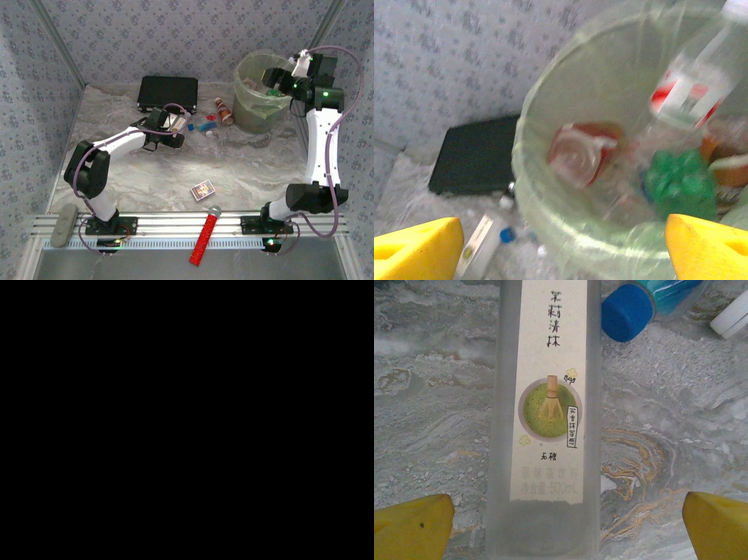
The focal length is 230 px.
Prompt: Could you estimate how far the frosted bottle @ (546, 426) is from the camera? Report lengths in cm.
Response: Approx. 10.5 cm.

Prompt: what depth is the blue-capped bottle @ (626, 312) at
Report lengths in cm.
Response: Approx. 13.6 cm.

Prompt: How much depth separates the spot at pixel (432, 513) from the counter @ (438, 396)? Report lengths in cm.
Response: Approx. 7.8 cm.

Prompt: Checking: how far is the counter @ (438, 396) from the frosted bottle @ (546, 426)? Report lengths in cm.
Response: Approx. 9.8 cm.

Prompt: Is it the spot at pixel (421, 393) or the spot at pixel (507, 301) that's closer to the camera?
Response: The spot at pixel (507, 301).

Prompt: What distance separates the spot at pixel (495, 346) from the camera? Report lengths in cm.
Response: Approx. 16.6 cm.

